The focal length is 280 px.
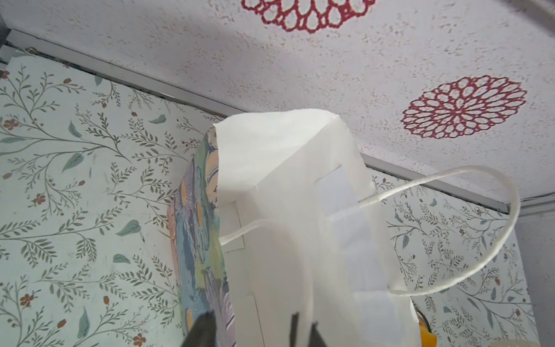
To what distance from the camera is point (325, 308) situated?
0.265 metres

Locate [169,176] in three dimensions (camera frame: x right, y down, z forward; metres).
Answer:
(-0.167, 0.004, 0.413)

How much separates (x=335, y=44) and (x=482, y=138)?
1.195 feet

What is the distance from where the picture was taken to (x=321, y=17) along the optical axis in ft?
1.159

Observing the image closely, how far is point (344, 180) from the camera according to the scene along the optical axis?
0.235 metres

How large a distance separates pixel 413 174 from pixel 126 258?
1.952 ft

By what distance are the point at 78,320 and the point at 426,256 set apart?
0.594 metres

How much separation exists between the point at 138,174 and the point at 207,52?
0.200 metres

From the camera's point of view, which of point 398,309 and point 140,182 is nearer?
point 398,309

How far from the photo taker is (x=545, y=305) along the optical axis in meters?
0.717

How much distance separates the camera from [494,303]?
614 mm

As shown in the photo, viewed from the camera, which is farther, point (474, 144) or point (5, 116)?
point (474, 144)

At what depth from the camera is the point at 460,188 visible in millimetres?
711

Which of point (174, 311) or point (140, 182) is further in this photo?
point (140, 182)

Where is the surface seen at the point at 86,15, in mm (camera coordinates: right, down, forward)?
(-270, -210, 367)

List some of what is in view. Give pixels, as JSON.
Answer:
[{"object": "paper bag", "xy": [286, 184]}]

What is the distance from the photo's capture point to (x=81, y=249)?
1.109 feet

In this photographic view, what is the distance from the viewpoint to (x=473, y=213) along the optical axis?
2.209 feet
